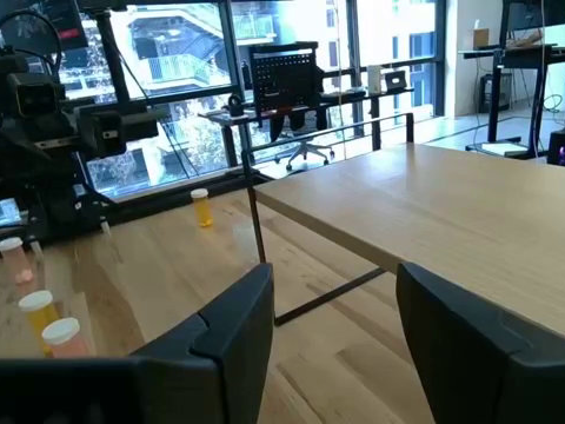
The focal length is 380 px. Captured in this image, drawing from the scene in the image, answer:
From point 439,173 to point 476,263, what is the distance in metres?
0.141

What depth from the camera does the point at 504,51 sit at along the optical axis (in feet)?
9.353

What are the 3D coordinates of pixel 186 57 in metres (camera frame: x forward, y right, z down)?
(3.367, -0.831, -1.349)

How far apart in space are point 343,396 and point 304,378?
0.036 meters

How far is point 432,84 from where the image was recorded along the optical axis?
14.472 ft

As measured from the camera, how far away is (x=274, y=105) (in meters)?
2.452

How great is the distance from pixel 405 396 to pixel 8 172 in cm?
51.4

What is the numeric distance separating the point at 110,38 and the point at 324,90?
1.768 m

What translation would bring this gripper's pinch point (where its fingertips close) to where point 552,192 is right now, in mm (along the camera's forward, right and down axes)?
(133, 162, -31)

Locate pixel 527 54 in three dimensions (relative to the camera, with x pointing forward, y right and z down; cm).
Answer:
(276.6, 186.4, -119.6)

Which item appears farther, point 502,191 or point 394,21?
point 394,21

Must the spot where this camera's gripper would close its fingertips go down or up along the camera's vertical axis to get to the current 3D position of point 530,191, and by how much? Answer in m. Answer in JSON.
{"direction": "up", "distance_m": 0.033}

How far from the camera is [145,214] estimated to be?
730mm

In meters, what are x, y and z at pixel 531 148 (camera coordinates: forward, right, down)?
(3.061, 2.089, -0.529)

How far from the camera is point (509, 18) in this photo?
9.287ft

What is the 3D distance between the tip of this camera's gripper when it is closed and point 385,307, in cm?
30.2

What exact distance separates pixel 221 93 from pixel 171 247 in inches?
121.89

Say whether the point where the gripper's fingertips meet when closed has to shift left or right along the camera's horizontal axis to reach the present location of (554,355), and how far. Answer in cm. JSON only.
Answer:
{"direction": "right", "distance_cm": 2.4}

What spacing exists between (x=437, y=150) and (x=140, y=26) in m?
3.430

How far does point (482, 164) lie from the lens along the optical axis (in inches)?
12.27

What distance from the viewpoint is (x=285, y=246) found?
21.29 inches

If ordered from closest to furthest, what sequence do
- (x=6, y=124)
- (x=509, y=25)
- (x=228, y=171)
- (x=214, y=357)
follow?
1. (x=214, y=357)
2. (x=6, y=124)
3. (x=228, y=171)
4. (x=509, y=25)

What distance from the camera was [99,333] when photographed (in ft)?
1.344

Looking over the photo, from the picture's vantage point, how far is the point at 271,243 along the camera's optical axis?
1.831 ft

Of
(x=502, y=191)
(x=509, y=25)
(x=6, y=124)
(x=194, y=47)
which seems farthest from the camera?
(x=194, y=47)

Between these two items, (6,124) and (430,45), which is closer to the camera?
(6,124)

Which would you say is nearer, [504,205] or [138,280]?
[504,205]
